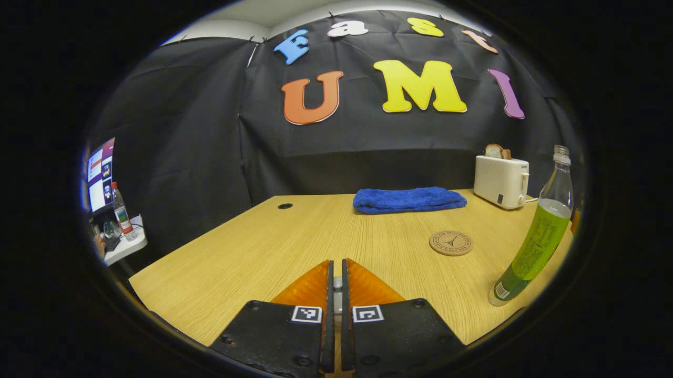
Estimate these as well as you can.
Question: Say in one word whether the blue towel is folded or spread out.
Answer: Folded

Question: Checking: how far is the bench at pixel column 294, row 236 from the spot at column 275, row 234 (centimetres)? Tell me briefly.
Answer: That's roughly 5.2 cm.

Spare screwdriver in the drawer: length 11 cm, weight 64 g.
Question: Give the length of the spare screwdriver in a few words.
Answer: 11 cm

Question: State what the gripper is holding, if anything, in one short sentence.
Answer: The gripper isn't holding anything.

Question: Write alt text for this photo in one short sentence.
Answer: A fisheye view of a wooden table with a blue towel, a toaster, a coaster and a green bottle below colourful letters on a black backdrop.

